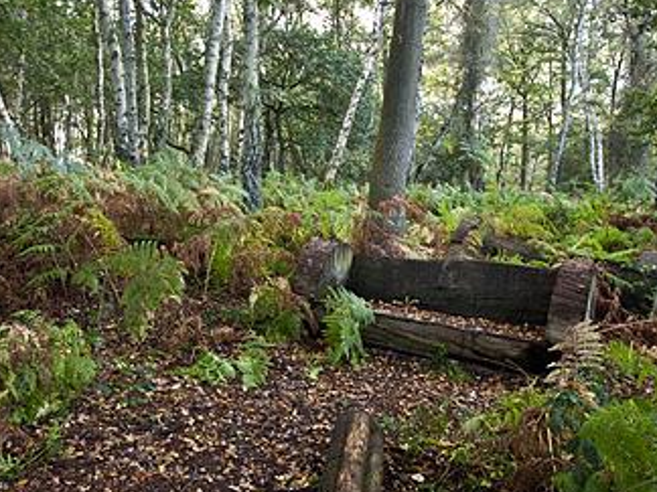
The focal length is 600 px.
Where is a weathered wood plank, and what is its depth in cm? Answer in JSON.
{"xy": [459, 286], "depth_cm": 453.8}
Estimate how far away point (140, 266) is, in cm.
439.2
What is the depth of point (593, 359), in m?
3.45
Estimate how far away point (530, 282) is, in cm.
442.3
